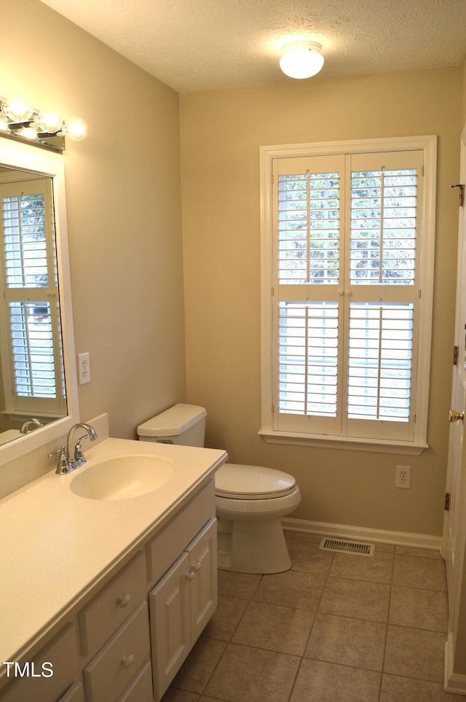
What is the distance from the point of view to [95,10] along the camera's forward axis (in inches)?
76.8

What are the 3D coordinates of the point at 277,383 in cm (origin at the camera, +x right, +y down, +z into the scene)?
(25, 18, 302)

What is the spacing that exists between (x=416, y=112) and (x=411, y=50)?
33 cm

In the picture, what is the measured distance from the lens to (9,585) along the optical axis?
127 centimetres

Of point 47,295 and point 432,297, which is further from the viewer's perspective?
point 432,297

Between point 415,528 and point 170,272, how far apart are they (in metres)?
1.89

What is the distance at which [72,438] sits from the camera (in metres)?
2.04

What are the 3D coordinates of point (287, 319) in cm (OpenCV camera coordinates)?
(29, -17, 295)

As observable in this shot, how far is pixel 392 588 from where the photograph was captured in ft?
8.48

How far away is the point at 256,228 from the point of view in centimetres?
294

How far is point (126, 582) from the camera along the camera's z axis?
1.51 metres

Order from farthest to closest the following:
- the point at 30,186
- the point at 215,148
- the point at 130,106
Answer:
1. the point at 215,148
2. the point at 130,106
3. the point at 30,186

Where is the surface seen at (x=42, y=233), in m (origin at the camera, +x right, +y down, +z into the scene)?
(-0.66, -0.41, 1.90)

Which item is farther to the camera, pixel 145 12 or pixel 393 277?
pixel 393 277

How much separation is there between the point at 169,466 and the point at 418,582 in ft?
4.74

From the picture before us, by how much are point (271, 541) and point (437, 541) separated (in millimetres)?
912

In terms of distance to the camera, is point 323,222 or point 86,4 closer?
point 86,4

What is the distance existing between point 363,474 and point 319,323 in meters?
0.86

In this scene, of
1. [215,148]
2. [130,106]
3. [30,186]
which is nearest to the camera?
[30,186]

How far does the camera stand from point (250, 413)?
10.2 ft

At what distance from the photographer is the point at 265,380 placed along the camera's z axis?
3.03 meters

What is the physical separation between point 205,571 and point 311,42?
7.09 feet

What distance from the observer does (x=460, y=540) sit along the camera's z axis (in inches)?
78.4
